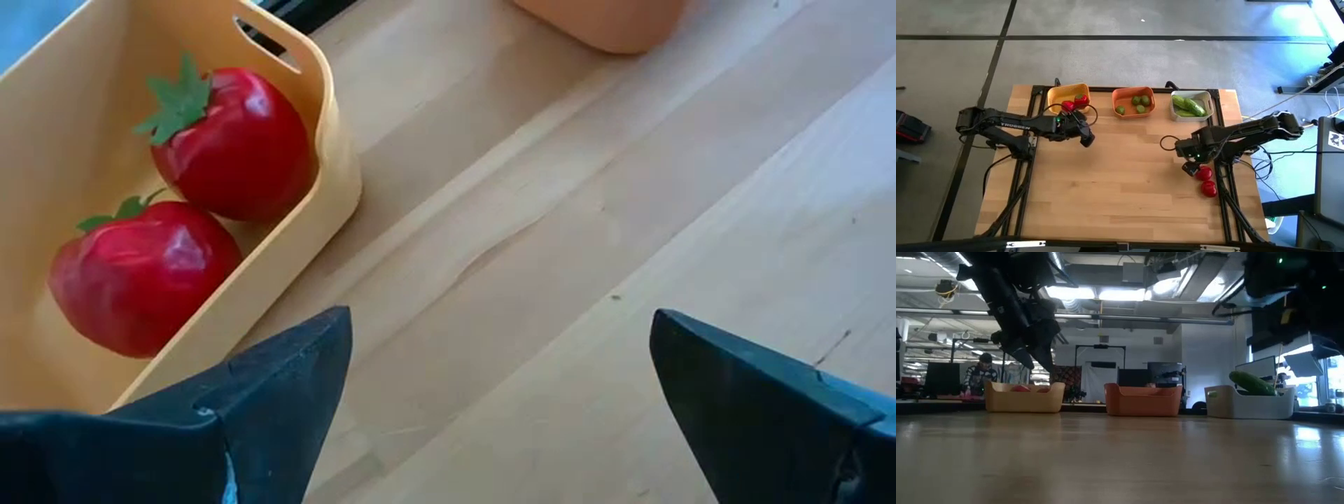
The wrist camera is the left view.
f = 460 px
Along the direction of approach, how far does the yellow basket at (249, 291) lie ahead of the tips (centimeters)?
About 7.9 centimeters.
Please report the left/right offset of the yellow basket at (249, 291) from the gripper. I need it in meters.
That's 0.096 meters left.
